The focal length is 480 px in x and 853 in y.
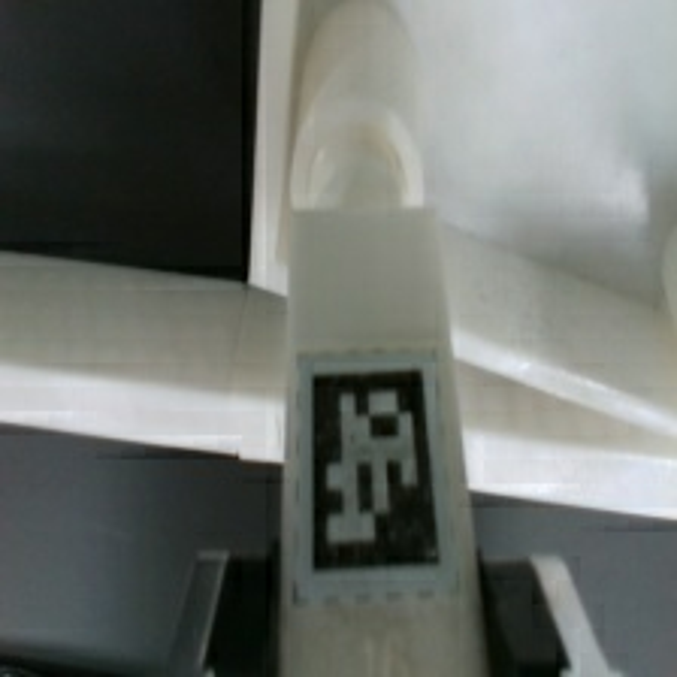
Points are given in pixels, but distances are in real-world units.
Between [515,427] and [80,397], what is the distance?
147 mm

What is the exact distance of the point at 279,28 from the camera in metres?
0.108

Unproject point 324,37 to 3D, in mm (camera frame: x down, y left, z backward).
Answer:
(-44, 5, -126)

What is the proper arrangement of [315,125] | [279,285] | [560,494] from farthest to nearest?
[560,494] > [279,285] > [315,125]

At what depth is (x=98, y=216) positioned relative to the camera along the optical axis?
0.557ft

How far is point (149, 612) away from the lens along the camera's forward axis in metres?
0.328

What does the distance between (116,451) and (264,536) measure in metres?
0.080

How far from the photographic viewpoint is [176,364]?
0.534 feet

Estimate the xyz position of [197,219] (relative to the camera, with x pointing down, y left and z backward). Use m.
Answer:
(-0.022, 0.050, -0.166)

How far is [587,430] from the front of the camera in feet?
0.512

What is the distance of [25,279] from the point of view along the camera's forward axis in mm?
173

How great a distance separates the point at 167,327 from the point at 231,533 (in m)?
0.119

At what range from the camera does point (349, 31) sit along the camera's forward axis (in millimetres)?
122

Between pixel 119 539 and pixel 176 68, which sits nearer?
pixel 176 68

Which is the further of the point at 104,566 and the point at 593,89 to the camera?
the point at 104,566

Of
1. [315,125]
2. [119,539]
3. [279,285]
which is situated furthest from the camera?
[119,539]

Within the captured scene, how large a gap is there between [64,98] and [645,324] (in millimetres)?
186

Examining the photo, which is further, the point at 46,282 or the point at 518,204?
the point at 46,282

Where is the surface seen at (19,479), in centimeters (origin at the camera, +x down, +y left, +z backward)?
(4.5, 17.7, -26.1)

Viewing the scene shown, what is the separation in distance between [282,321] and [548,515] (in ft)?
0.478

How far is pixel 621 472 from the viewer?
15.8cm

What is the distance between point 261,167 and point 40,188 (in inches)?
3.82

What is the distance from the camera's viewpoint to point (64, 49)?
14.2 cm
